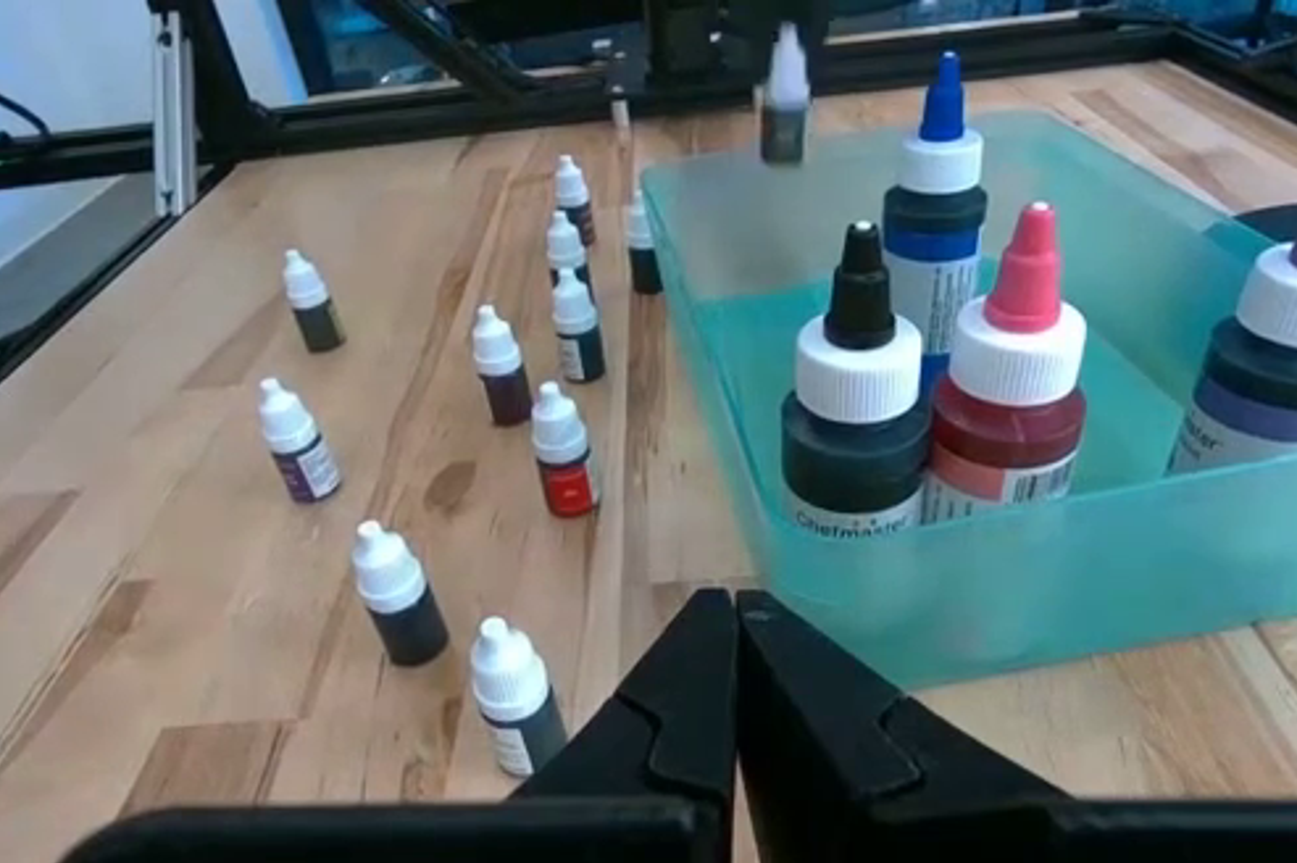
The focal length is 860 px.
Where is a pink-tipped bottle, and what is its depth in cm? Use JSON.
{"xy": [1008, 409], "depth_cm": 18.3}
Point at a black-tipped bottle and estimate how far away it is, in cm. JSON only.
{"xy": [851, 411], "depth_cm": 18.9}
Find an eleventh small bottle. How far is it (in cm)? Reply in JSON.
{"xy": [303, 456], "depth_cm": 30.9}
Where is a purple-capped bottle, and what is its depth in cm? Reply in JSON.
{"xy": [1290, 369], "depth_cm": 19.1}
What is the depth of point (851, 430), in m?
0.192
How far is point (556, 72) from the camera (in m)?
0.699
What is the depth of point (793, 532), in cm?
18.4
